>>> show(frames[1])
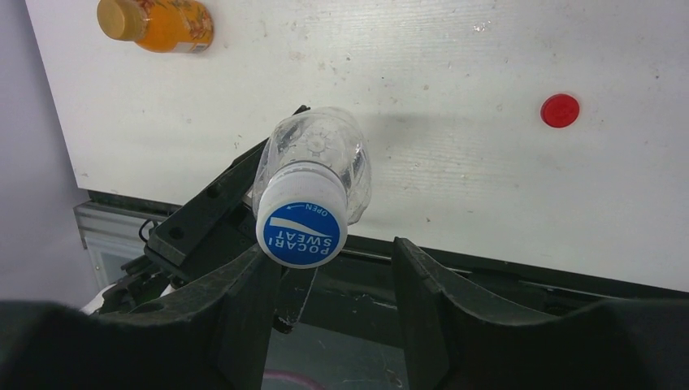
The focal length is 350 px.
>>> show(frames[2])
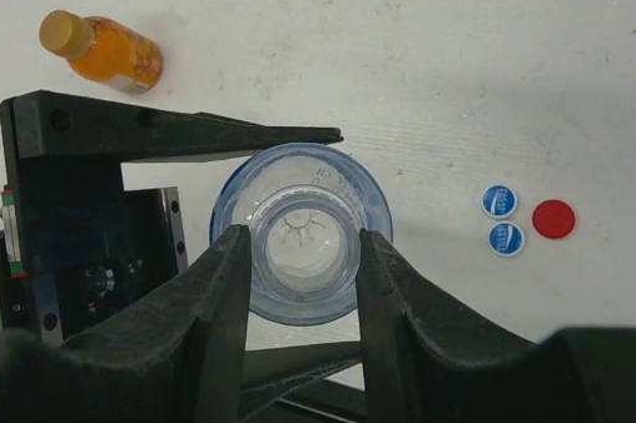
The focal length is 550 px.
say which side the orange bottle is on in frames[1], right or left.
left
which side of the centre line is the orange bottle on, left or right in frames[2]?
left
